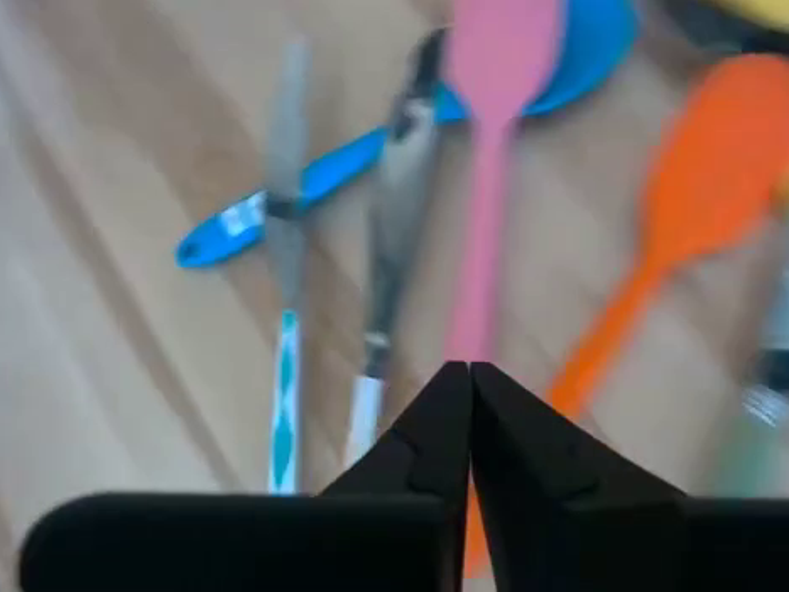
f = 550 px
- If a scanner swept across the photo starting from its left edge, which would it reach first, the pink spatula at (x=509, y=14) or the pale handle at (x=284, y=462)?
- the pale handle
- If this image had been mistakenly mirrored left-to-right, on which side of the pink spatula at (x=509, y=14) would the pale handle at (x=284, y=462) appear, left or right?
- right
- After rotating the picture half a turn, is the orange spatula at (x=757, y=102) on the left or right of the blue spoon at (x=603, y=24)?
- left
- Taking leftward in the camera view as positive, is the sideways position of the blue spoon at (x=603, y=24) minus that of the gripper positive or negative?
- negative
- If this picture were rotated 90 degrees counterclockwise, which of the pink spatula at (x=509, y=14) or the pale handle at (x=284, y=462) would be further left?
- the pink spatula
